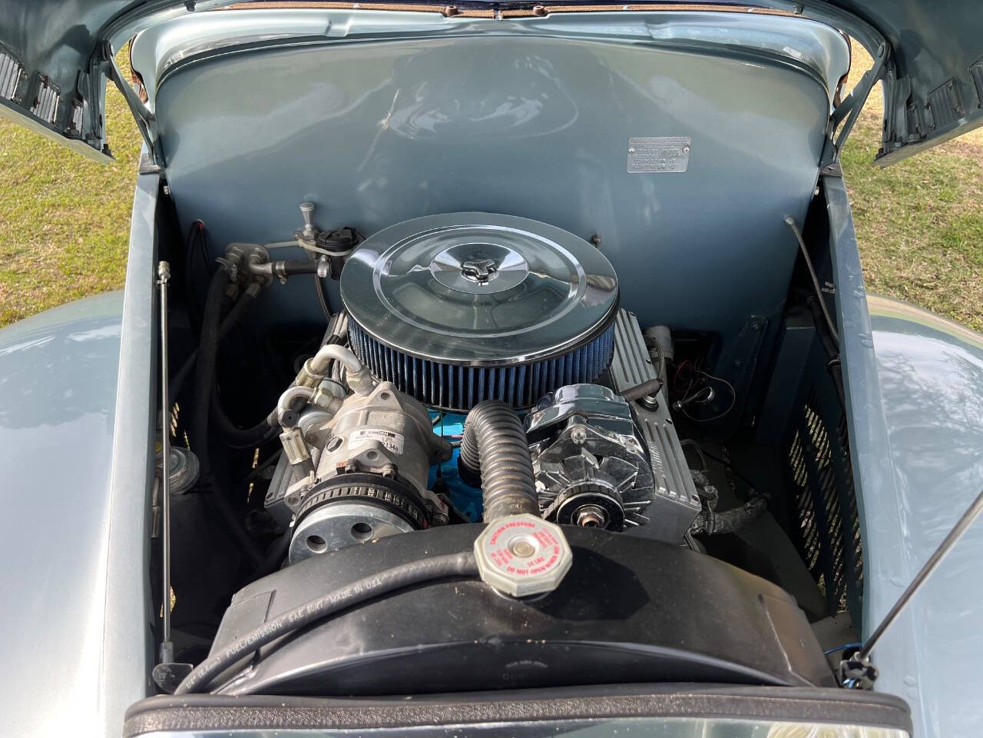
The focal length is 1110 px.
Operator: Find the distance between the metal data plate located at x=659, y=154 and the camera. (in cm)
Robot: 170.2 centimetres
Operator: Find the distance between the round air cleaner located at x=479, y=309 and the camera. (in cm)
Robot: 144.3 centimetres
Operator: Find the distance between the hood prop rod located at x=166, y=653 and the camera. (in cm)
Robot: 115.2 centimetres
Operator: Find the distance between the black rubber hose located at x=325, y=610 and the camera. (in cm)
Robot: 102.4 centimetres
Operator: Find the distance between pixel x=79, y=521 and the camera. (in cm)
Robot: 144.0 centimetres
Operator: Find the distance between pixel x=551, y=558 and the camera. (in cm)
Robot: 102.3 centimetres
